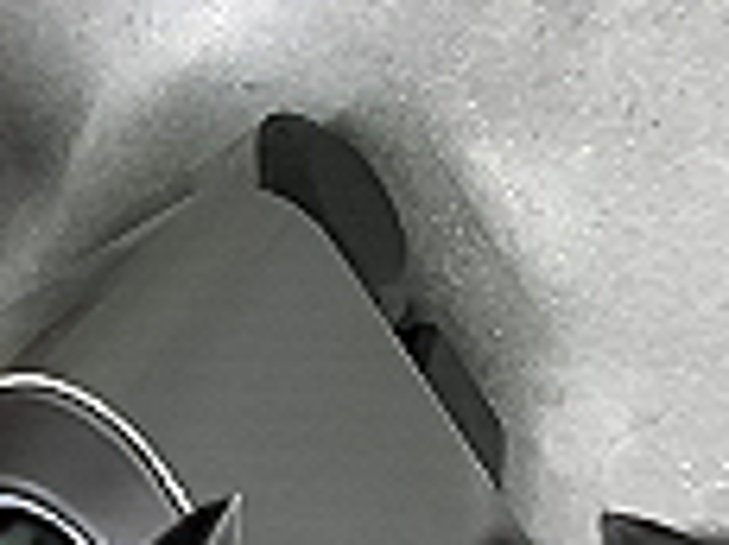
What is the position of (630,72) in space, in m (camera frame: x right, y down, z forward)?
(0.148, -0.112, 0.324)

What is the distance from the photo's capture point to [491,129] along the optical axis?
0.357 metres

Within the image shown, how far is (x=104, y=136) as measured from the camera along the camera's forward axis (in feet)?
1.449

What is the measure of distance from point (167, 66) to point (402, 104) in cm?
17.3

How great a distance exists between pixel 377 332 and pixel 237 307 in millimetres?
67

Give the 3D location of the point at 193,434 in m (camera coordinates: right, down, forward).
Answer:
(-0.050, 0.047, 0.166)

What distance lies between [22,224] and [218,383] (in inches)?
16.90

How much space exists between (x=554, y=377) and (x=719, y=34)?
232 mm

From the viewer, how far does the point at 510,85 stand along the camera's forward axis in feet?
1.126

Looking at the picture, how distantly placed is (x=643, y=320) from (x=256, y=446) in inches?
11.58

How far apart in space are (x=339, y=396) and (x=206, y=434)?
57 millimetres

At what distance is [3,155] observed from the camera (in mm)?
479

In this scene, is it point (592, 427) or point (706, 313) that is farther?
point (592, 427)

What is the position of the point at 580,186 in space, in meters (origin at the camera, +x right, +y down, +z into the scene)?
(0.132, -0.053, 0.356)

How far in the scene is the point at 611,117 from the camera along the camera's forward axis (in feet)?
1.101

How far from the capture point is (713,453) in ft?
1.325

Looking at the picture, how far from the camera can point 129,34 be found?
400mm

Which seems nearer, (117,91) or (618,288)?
(618,288)

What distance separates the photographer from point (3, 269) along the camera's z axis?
1.765 feet

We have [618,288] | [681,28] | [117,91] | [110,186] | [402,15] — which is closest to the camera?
[681,28]

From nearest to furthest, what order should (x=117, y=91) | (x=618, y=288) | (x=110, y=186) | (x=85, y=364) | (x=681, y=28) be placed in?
(x=85, y=364) < (x=681, y=28) < (x=618, y=288) < (x=117, y=91) < (x=110, y=186)

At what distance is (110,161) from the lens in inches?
17.68

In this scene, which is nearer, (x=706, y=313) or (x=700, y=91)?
(x=700, y=91)
